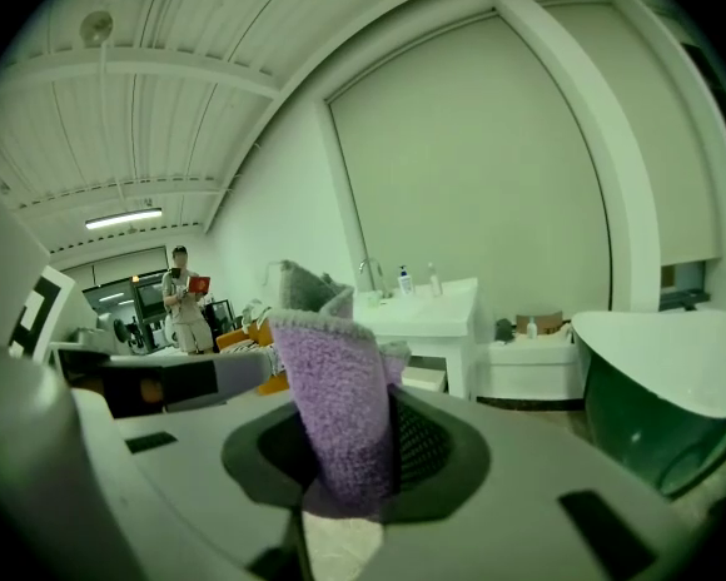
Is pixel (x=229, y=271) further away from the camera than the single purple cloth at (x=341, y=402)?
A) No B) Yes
B
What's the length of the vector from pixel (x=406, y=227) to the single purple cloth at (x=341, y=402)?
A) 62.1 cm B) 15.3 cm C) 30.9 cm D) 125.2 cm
D
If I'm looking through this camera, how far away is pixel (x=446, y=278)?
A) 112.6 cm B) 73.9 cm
A
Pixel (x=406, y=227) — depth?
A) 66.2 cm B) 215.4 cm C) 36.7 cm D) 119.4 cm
D
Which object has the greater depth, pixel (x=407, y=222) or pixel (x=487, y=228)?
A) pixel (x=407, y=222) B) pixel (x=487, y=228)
A
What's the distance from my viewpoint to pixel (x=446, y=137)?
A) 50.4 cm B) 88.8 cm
B
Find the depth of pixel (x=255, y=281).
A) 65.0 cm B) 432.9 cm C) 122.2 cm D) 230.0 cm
D
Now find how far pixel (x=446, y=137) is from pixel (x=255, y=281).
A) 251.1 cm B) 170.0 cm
A
